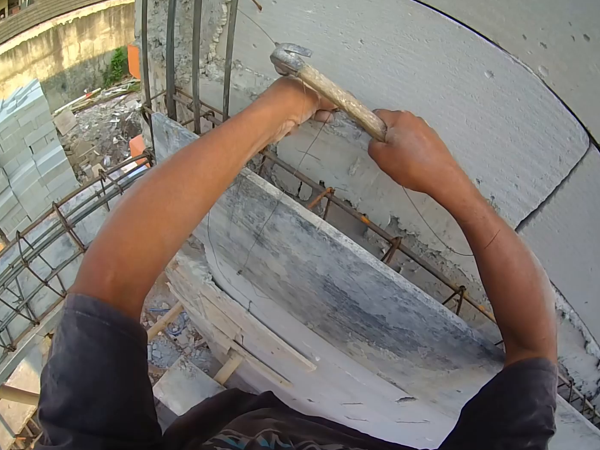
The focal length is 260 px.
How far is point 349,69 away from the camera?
1.003 feet

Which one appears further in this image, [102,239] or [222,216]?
[222,216]

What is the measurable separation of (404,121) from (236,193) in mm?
231

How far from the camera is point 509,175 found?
256mm

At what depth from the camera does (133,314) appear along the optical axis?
18.2cm

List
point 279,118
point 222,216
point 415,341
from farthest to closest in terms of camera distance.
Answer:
point 222,216
point 415,341
point 279,118

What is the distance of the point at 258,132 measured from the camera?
0.257 metres

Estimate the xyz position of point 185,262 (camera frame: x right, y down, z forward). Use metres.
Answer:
(-0.314, 0.104, 0.672)

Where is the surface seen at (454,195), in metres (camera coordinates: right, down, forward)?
(0.149, -0.027, 0.221)

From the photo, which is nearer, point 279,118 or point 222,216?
point 279,118

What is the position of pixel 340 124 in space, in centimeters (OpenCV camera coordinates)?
(6.0, -14.8, 36.9)

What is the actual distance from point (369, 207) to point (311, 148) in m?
0.137

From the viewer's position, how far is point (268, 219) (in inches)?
13.32

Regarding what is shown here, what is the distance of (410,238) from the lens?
1.398 ft

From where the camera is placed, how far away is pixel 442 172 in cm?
22.5

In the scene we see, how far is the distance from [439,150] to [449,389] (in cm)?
38.0

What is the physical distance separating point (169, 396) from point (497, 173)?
4.894 feet

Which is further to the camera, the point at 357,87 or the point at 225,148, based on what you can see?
the point at 357,87

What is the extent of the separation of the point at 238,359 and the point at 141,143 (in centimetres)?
114.0

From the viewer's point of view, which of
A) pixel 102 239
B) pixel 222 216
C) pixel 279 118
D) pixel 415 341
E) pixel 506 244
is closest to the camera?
pixel 102 239

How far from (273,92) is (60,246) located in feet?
2.127

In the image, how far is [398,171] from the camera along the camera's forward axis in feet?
0.839

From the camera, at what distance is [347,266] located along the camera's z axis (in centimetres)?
30.2
